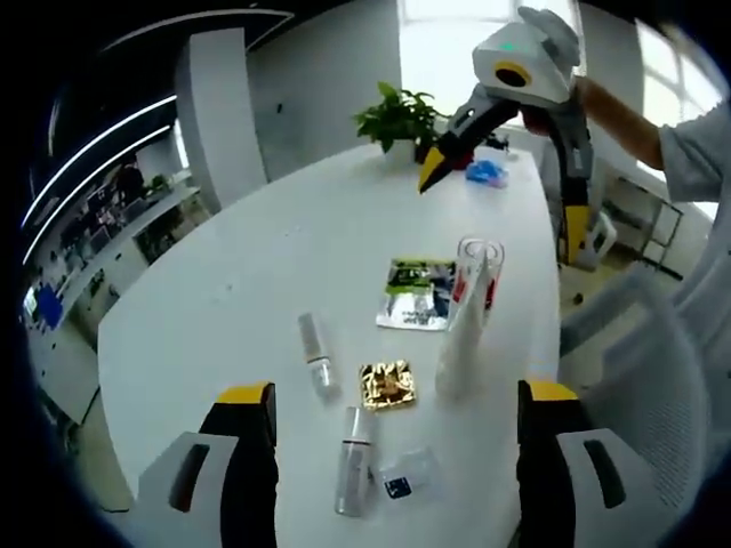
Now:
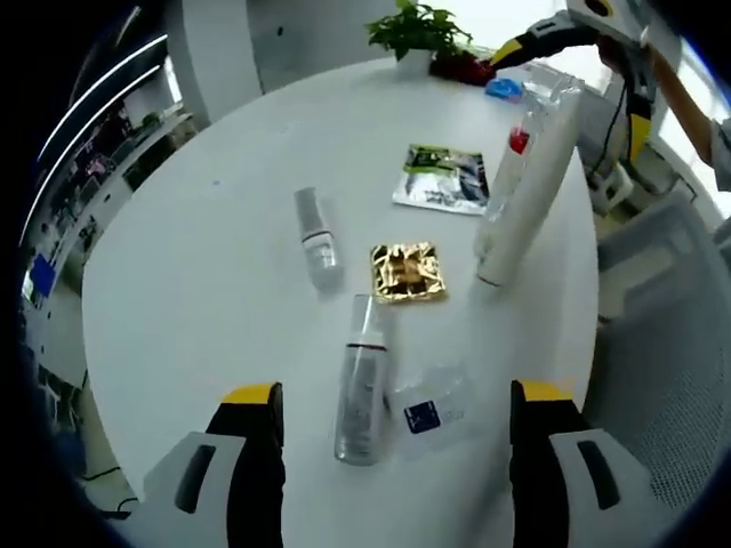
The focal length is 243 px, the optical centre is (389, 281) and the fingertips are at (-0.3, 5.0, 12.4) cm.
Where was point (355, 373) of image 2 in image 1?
[348, 460]
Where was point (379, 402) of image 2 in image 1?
[365, 478]
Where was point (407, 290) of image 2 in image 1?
[387, 400]
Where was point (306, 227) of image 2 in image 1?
[308, 351]
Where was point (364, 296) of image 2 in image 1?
[353, 408]
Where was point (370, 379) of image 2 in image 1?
[359, 463]
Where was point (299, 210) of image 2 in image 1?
[302, 334]
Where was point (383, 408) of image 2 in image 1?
[368, 481]
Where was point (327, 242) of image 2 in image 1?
[325, 365]
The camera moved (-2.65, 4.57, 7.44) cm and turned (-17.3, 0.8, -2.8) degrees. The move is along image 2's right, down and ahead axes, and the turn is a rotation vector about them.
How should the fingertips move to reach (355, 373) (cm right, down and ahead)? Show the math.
In image 1: (348, 460)
Lens distortion: too large to triangulate
Depth ≈ 14.9 cm
Right of the camera ≈ -2.2 cm
Down from the camera ≈ 6.0 cm
Offset = (right, down, depth) - fingertips = (-2.2, 6.0, 14.9) - (-0.3, 5.0, 12.4) = (-1.9, 1.0, 2.5) cm
Would closing now pinch that exact spot? no
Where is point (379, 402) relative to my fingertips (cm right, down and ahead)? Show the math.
In image 1: (365, 478)
Lens distortion: too large to triangulate
Depth ≈ 14.4 cm
Right of the camera ≈ -0.6 cm
Down from the camera ≈ 7.9 cm
Offset = (right, down, depth) - fingertips = (-0.6, 7.9, 14.4) - (-0.3, 5.0, 12.4) = (-0.3, 2.9, 2.0) cm
Would closing now pinch that exact spot? no
